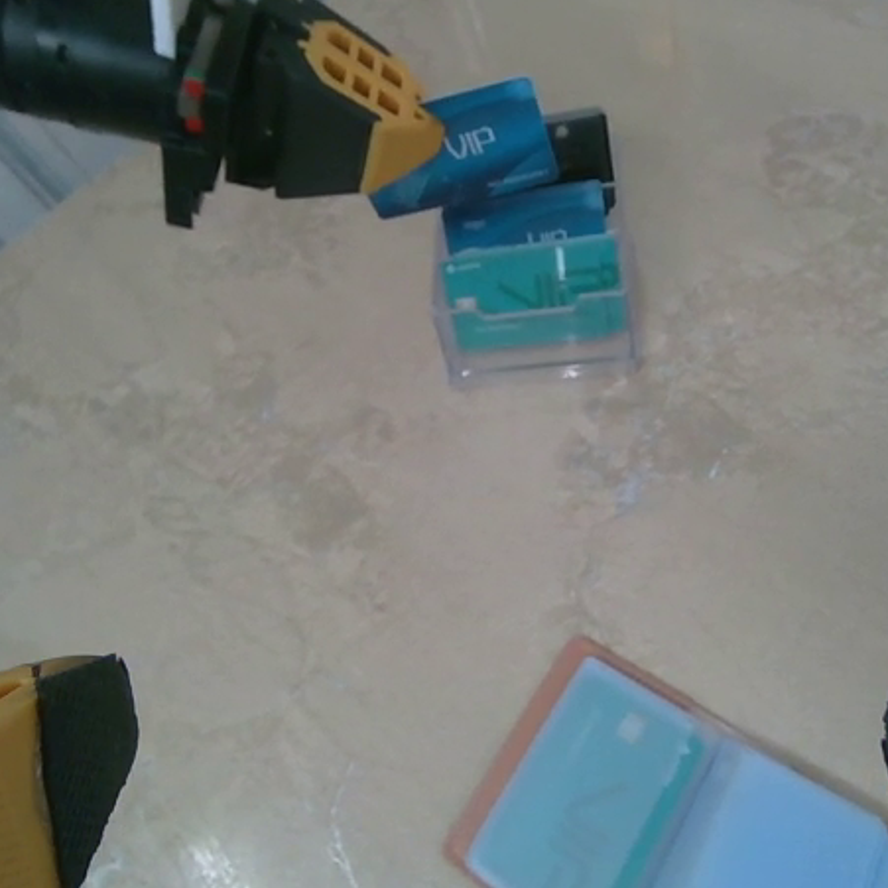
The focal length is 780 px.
Q1. Suppose the open card holder @ column 662, row 796 gets nudged to the right in the picture; would it end up more centred?
A1. no

Q2. Which way should the open card holder @ column 662, row 796 slide to reach the farther side edge of the photo, left or right?
A2. left

